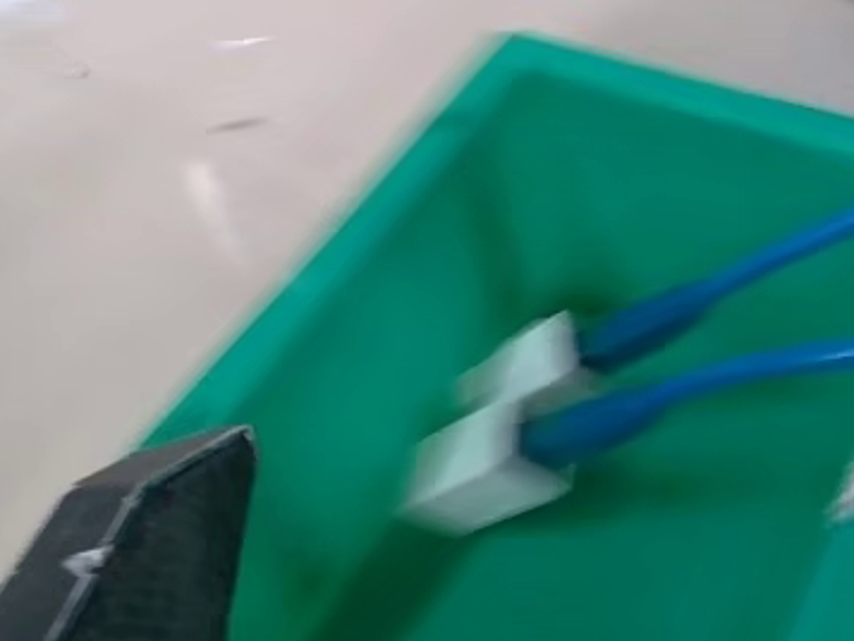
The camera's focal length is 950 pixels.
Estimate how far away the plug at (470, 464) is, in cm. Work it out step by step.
Actual span ≈ 2.2 cm
Opposite edges: (452, 427), (498, 519)
Apparent span = √((498 − 452)² + (519 − 427)²) = 103 px
Depth = focal length × actual span / apparent span = 950 × 2.2 / 103 = 20.3 cm
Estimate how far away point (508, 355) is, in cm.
20.9
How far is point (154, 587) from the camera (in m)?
0.072
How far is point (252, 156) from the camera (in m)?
0.322
